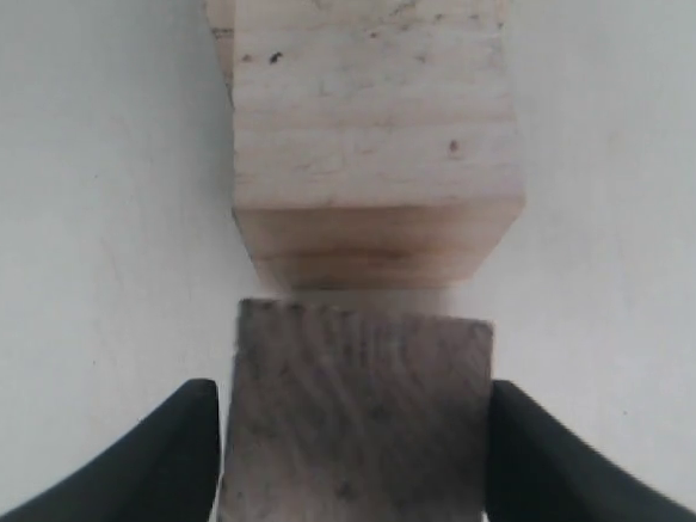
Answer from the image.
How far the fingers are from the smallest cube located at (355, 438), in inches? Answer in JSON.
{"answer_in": 0.7}

